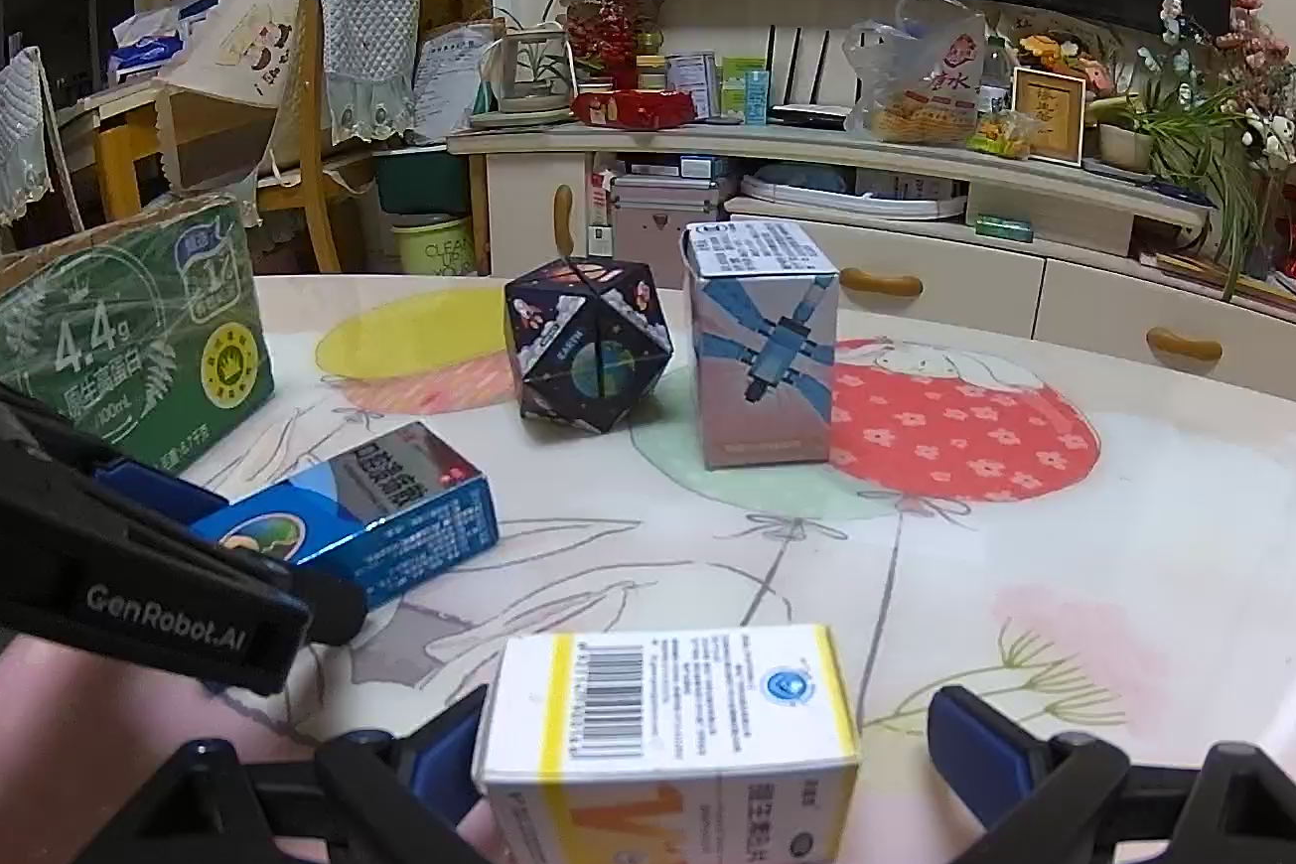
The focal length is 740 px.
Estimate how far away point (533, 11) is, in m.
1.245
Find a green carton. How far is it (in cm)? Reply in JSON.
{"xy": [129, 326], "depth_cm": 19.5}
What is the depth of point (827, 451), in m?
0.237
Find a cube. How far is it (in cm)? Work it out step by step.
Location: (587, 330)
Edges: (513, 357), (669, 332)
Size in the image = √((669 − 513)² + (357 − 332)²) = 158 px
Actual size ≈ 5.3 cm
Distance from the camera = focal length × actual size ÷ size in the image = 740 × 5.3 ÷ 158 = 24.8 cm
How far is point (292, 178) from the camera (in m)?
1.190
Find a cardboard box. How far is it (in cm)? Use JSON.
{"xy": [691, 752], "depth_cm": 9.6}
